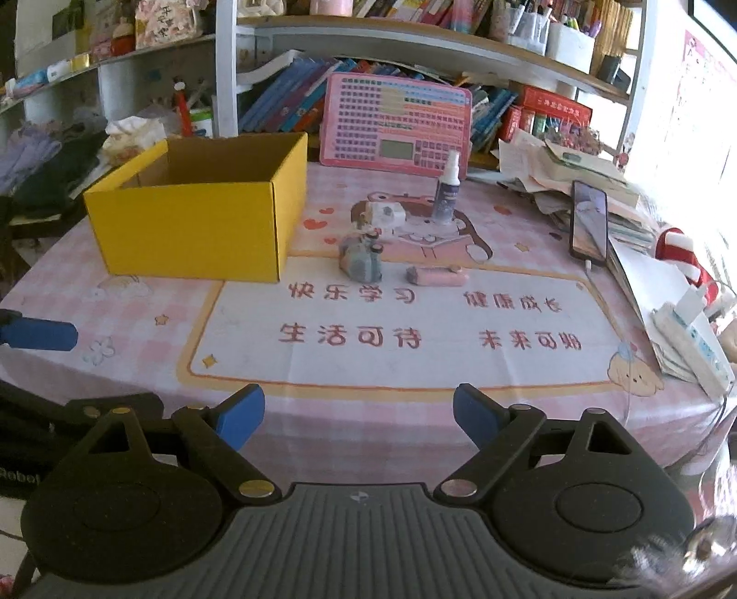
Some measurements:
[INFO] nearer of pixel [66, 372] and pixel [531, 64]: Pixel [66, 372]
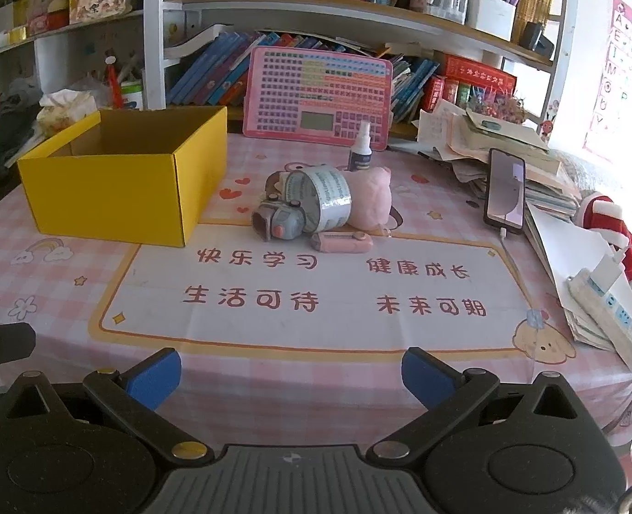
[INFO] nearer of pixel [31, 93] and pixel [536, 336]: Pixel [536, 336]
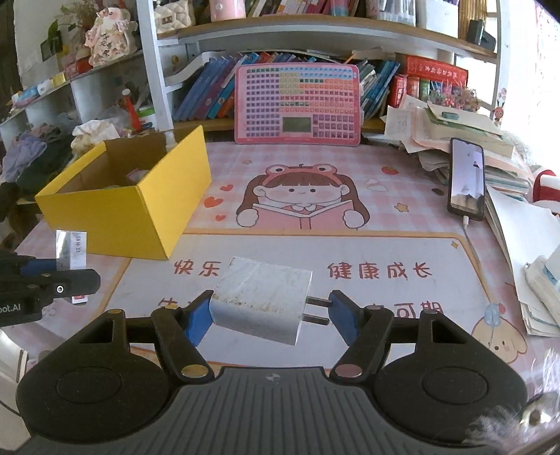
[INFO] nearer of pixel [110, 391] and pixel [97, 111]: Pixel [110, 391]
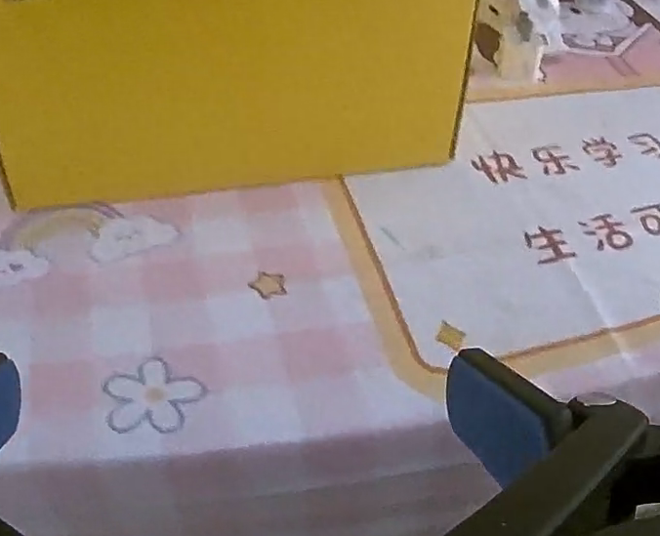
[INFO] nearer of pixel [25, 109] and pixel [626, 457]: Pixel [626, 457]
